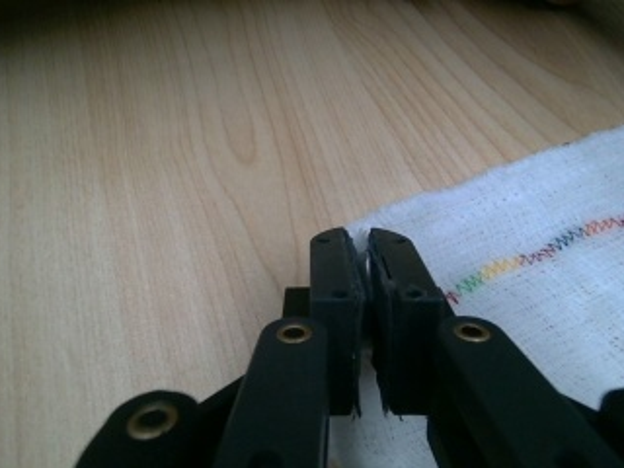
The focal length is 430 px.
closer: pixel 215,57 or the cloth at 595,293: The cloth at 595,293
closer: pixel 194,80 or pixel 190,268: Pixel 190,268
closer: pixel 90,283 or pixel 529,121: Pixel 90,283
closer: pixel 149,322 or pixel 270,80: Pixel 149,322
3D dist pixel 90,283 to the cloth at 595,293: 13.8 centimeters
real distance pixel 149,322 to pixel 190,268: 1.7 centimeters
